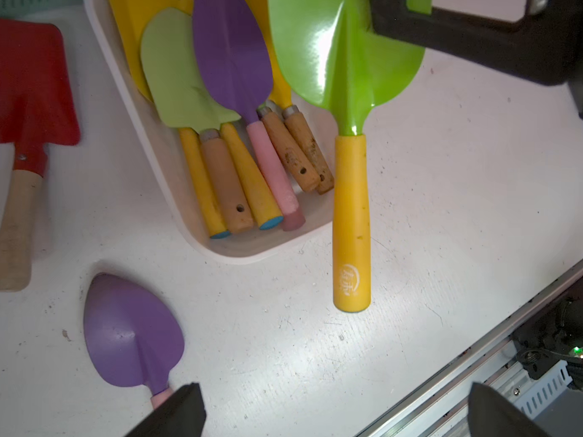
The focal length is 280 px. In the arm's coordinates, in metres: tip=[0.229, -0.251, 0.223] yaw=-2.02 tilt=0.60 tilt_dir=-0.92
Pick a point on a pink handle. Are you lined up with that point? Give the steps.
Pink handle: pixel (268, 160)
Spot straight below the gripper: (274, 305)
Gap right in the picture: about -0.009 m
Gap up in the picture: about 0.132 m
Picture right, in the arm's axes = (cos(yaw), sin(yaw)) = (cos(-2.02), sin(-2.02)) = (-0.434, -0.901)
Picture up, in the arm's axes = (-sin(yaw), cos(yaw)) = (0.901, -0.434)
Move = gap right * picture right + gap up * picture up = -0.009 * (-0.434, -0.901) + 0.132 * (0.901, -0.434) = (0.123, -0.049) m
Target = tip + move = (0.229, -0.251) + (0.123, -0.049) = (0.352, -0.300) m
Distance to move = sqrt(0.123^2 + (-0.049)^2) = 0.132 m
Lined up (within 0.02 m)? 0.132 >= 0.02, so no
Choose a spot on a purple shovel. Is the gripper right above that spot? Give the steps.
Purple shovel: pixel (133, 334)
Spot straight below the gripper: (274, 305)
Gap right in the picture: about -0.125 m
Gap up in the picture: about -0.018 m
Picture right, in the arm's axes = (cos(yaw), sin(yaw)) = (cos(-2.02), sin(-2.02)) = (-0.434, -0.901)
Picture up, in the arm's axes = (-sin(yaw), cos(yaw)) = (0.901, -0.434)
Move = gap right * picture right + gap up * picture up = -0.125 * (-0.434, -0.901) + (-0.018) * (0.901, -0.434) = (0.038, 0.120) m
Target = tip + move = (0.229, -0.251) + (0.038, 0.120) = (0.267, -0.131) m
Distance to move = sqrt(0.038^2 + 0.120^2) = 0.126 m
Lined up (within 0.02 m)? 0.126 >= 0.02, so no
